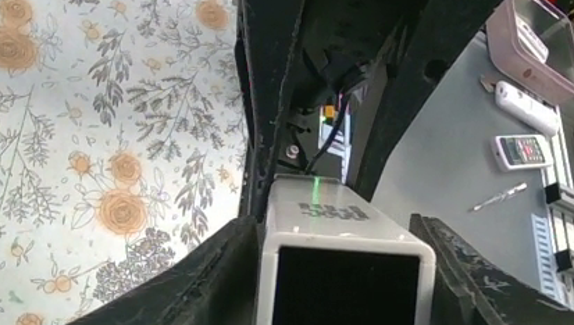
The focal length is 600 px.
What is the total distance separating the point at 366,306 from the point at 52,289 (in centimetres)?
42.7

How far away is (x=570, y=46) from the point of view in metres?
1.065

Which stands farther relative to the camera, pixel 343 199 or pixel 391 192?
pixel 391 192

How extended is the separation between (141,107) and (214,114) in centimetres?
7.6

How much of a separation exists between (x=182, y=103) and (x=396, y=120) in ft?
1.424

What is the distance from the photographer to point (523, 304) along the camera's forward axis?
8.6cm

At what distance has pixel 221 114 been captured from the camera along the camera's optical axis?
2.061 feet

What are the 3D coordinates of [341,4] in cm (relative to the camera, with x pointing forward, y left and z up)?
(20.9, -1.9, 5.5)

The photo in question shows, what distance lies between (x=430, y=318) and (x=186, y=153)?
500 mm

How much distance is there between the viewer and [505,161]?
33.39 inches

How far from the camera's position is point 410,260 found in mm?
100

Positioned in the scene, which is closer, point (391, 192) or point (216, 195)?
point (216, 195)

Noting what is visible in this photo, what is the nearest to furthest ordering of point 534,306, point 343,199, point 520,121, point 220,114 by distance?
point 534,306
point 343,199
point 220,114
point 520,121

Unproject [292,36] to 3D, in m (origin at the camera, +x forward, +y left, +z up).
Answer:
(0.182, -0.002, 0.038)

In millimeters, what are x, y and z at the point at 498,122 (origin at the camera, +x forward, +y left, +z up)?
(906, -331, 62)

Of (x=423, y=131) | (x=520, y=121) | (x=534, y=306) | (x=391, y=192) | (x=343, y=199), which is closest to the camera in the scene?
(x=534, y=306)

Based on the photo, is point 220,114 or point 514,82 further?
point 514,82

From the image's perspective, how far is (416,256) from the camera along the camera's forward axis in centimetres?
10.0

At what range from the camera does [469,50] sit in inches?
37.01

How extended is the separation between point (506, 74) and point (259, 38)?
0.877 metres

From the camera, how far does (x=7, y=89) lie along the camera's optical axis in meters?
0.519

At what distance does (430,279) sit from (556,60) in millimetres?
1100

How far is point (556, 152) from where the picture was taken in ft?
3.160
